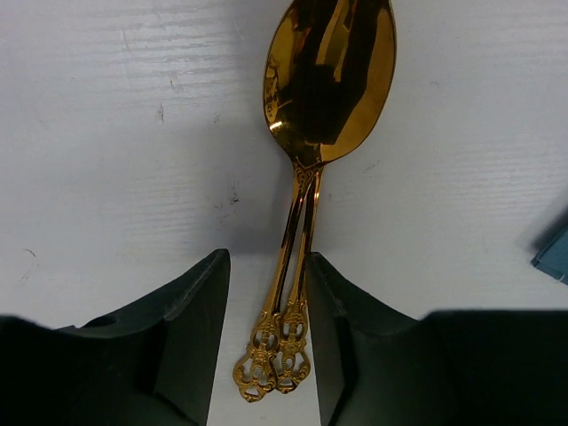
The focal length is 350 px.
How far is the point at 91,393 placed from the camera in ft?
0.161

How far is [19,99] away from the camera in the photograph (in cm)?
12.7

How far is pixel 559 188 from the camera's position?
154 millimetres

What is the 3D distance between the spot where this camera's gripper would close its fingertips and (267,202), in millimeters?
24

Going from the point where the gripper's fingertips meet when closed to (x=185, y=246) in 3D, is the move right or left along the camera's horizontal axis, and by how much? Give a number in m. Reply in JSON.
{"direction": "left", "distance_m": 0.037}

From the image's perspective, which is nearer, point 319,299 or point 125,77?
point 319,299

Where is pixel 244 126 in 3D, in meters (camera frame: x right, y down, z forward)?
(-0.014, -0.036, 0.136)

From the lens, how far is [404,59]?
128 mm

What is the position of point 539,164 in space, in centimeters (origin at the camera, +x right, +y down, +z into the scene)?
(11.2, -2.4, 14.9)

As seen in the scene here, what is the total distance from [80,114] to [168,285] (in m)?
0.079

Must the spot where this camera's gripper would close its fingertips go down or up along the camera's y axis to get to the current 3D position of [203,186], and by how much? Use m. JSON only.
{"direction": "up", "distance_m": 0.030}

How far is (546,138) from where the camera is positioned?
0.144m

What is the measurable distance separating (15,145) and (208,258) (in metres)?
0.089

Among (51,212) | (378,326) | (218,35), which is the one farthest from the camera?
(51,212)

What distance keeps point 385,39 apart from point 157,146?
0.091 m

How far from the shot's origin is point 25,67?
0.403ft

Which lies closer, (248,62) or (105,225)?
(248,62)

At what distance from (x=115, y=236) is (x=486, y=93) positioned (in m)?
0.166

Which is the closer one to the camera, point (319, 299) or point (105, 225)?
point (319, 299)

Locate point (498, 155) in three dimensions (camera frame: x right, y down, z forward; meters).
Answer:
(0.093, -0.027, 0.146)

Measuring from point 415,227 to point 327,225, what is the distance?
0.041 metres

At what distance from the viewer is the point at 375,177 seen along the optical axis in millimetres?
148

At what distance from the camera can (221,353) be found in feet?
0.613

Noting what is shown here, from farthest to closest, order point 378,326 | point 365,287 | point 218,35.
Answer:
point 365,287, point 218,35, point 378,326

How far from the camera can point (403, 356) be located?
0.042m

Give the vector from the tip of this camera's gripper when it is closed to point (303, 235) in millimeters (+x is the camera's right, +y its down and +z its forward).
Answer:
(16, -9, 5)
